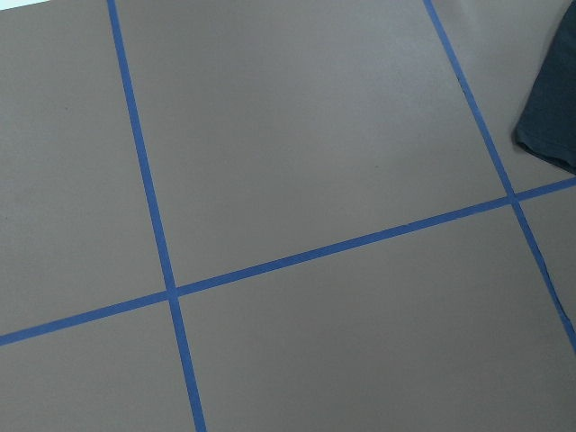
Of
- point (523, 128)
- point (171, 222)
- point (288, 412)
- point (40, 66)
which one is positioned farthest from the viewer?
point (523, 128)

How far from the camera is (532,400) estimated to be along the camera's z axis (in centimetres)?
43.4

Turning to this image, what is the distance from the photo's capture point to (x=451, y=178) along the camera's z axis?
49.5 centimetres

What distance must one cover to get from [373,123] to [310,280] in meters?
0.205

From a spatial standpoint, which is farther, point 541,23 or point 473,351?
point 541,23

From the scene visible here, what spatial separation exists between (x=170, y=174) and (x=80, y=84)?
5.75 inches

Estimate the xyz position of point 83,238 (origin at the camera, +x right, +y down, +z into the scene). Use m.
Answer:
(-0.205, 0.019, 0.417)

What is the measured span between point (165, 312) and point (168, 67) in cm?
27.8

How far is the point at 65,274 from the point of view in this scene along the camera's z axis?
40.6 cm

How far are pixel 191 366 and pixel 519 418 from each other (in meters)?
0.337

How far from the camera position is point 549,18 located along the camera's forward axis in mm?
591

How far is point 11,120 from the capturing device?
1.446ft

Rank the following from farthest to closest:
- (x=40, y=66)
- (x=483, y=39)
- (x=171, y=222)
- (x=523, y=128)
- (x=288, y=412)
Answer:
(x=483, y=39)
(x=523, y=128)
(x=40, y=66)
(x=171, y=222)
(x=288, y=412)

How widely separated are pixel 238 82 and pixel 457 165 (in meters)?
0.279

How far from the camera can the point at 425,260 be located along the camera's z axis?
1.512 feet

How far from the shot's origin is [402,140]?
500 millimetres

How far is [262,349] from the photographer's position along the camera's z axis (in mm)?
411

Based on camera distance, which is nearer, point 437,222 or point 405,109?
point 437,222

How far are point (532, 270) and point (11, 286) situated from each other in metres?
0.546

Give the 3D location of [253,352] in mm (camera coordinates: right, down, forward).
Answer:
(-34, 131, 409)

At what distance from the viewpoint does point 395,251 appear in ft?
1.506

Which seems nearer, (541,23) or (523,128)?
(523,128)

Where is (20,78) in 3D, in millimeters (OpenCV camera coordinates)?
(-293, -153, 455)
